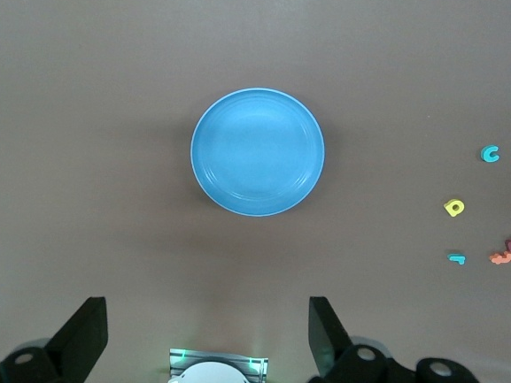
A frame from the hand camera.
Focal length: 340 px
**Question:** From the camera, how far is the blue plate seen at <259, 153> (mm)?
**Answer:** 528 mm

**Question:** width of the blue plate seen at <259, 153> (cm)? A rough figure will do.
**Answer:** 20 cm

